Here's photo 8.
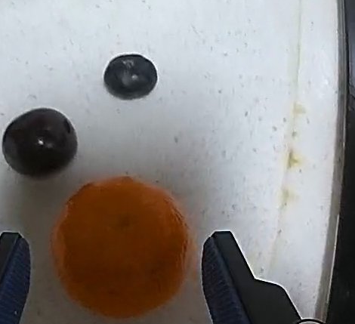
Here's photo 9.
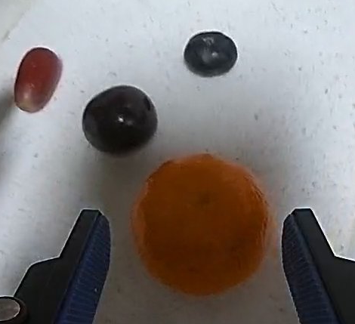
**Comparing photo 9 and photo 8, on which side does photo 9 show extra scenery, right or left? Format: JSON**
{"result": "left"}

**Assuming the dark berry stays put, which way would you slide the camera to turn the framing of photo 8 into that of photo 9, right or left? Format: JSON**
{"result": "left"}

